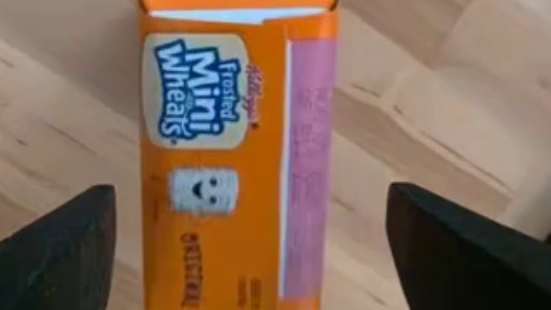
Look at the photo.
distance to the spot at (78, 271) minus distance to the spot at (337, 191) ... -18 centimetres
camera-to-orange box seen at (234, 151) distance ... 11 centimetres
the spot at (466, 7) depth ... 24 centimetres
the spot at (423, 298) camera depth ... 10 centimetres
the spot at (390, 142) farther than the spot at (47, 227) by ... 17 centimetres
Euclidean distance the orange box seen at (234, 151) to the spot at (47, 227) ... 4 centimetres
